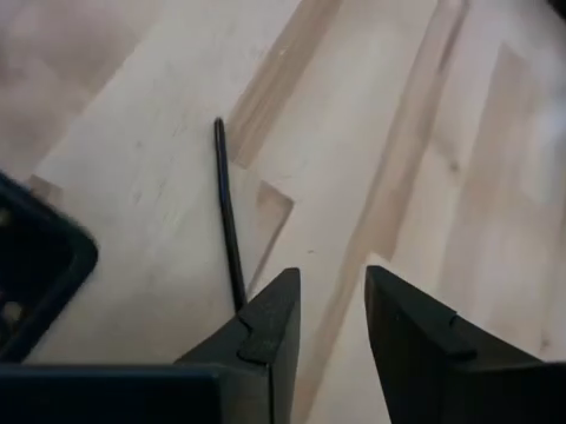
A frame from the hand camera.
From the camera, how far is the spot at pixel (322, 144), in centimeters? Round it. It's about 17 cm away.
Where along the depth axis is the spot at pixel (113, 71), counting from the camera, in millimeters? 142 mm, roughly.
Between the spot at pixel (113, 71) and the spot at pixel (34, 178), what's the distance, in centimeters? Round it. Estimated: 5 cm.
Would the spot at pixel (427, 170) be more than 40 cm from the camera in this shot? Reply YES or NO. NO
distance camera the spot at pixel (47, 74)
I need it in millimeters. Around 133 mm.
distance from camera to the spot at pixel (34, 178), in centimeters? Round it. 12 cm.
